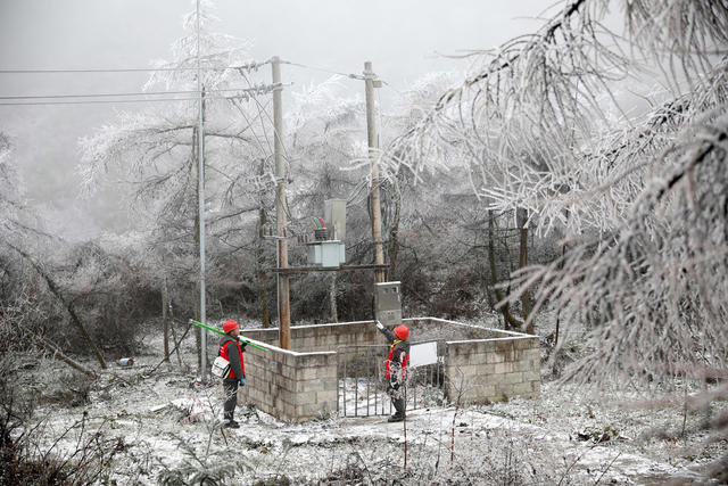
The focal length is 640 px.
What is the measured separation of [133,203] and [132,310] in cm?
387

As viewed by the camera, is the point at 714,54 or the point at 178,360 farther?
the point at 178,360

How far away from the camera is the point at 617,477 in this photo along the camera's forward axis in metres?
7.00

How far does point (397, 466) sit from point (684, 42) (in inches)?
210

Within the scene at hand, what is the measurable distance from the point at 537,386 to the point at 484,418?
2.73m

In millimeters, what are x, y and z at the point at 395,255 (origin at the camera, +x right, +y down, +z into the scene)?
(1040, 416, 21375)

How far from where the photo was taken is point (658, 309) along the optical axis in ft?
12.2

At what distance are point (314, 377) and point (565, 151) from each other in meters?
7.83

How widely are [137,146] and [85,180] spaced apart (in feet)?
6.10

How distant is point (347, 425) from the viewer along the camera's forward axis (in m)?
10.1

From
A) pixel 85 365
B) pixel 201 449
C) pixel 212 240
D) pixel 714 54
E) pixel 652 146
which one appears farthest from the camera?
pixel 212 240

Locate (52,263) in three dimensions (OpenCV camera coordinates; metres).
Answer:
(-9.54, 0.63, 19.70)

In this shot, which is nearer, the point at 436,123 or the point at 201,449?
the point at 436,123

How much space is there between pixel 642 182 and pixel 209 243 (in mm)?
19118

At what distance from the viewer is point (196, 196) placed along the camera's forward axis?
19.8 m

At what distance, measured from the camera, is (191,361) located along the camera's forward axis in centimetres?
2020

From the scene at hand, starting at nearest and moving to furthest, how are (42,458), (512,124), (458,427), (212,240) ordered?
(512,124)
(42,458)
(458,427)
(212,240)

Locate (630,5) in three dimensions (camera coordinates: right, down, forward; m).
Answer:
(1.44, -1.28, 3.47)

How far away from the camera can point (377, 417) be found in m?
10.9

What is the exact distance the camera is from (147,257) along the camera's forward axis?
20359mm

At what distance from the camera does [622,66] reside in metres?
3.69

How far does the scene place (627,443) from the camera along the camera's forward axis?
845 centimetres
